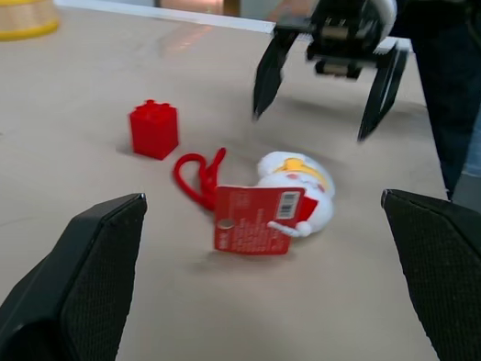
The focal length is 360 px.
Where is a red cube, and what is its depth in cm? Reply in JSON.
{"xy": [154, 121], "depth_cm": 29.2}
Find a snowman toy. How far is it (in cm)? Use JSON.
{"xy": [281, 169], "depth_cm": 25.0}
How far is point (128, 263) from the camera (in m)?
0.086
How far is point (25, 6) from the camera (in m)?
0.592
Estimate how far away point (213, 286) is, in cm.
21.6
